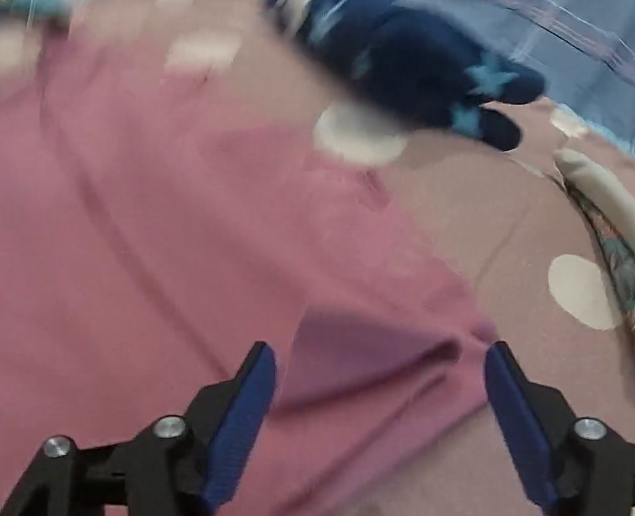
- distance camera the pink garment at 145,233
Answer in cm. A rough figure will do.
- About 20 centimeters.
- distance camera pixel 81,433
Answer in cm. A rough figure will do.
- About 13 centimeters.
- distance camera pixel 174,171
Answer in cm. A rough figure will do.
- About 24 centimeters.
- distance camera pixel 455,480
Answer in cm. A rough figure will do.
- About 15 centimeters.
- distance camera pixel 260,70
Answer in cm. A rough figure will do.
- About 34 centimeters.
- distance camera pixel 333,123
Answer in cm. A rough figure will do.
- About 29 centimeters.
